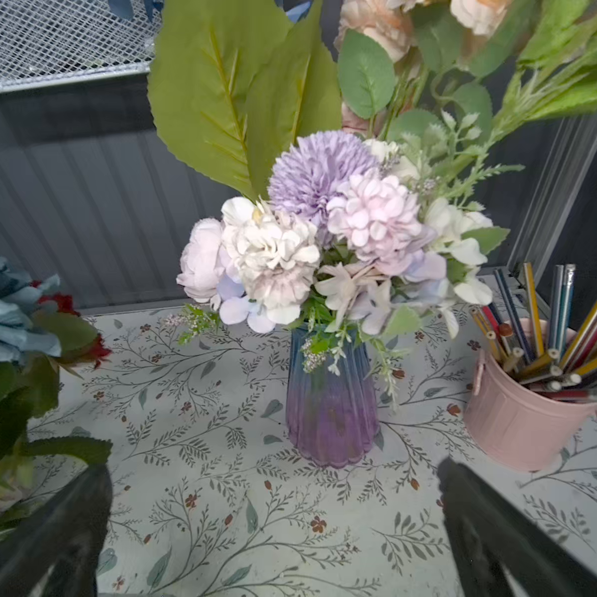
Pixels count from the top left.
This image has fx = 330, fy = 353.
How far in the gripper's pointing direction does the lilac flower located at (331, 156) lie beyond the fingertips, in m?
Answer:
0.116 m
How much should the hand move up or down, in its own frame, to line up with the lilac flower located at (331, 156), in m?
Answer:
up: 0.069 m
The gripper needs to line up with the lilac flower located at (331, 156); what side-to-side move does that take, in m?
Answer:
right: 0.029 m
